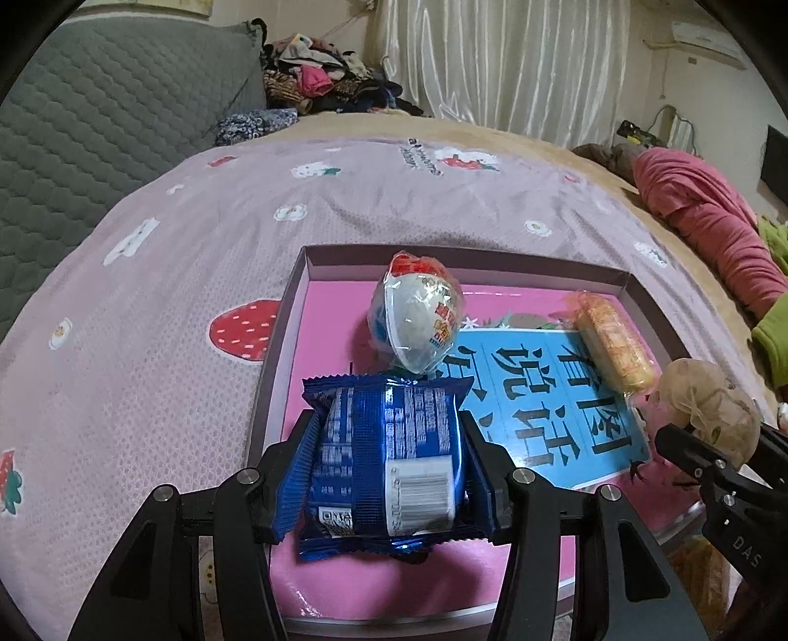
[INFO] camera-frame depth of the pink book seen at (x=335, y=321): 7.8in
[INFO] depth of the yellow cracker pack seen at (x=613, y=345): 6.5in
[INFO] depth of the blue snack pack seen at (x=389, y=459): 3.7in
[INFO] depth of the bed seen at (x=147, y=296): 7.8in
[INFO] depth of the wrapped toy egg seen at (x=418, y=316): 5.9in
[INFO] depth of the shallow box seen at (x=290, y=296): 7.1in
